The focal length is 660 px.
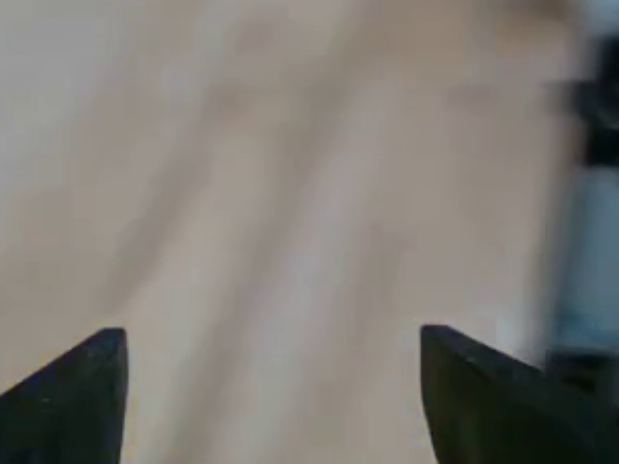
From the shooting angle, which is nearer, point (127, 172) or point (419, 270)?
point (127, 172)

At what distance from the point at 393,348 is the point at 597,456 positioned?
275 millimetres

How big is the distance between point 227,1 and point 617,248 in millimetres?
304

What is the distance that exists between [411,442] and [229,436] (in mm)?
100

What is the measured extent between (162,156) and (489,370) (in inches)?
9.00

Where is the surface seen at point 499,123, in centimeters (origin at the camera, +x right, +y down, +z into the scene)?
(11.6, -6.8, 43.6)

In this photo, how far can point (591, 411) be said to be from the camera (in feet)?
0.262

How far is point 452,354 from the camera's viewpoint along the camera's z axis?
0.097 m

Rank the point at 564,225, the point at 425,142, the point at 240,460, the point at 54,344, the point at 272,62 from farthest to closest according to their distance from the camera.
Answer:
the point at 564,225
the point at 425,142
the point at 272,62
the point at 240,460
the point at 54,344

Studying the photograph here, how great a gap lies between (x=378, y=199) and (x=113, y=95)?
0.494ft

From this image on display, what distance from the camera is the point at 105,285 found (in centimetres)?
26.3

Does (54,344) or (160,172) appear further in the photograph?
(160,172)

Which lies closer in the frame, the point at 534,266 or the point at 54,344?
the point at 54,344

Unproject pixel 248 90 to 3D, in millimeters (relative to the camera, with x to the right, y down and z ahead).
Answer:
(-32, -71, 331)

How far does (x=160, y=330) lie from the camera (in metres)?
0.273

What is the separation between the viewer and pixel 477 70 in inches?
17.21

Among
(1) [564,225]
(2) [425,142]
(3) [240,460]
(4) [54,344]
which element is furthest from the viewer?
(1) [564,225]

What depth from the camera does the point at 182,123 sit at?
30.5 centimetres

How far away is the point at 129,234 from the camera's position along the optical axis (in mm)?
275

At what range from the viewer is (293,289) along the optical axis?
316mm

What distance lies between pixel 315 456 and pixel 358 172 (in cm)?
14.6

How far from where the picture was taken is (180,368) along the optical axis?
0.273 meters

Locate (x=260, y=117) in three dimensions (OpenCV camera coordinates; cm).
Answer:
(-2.6, -5.7, 33.1)
